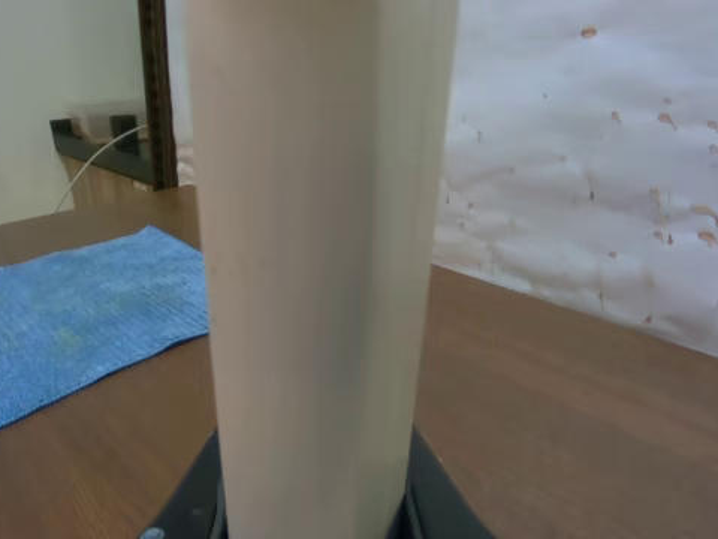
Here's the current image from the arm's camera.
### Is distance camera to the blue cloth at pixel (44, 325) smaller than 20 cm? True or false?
false

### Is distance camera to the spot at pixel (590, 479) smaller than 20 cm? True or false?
false

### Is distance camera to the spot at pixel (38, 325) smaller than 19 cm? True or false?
false

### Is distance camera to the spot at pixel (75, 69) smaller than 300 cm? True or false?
true

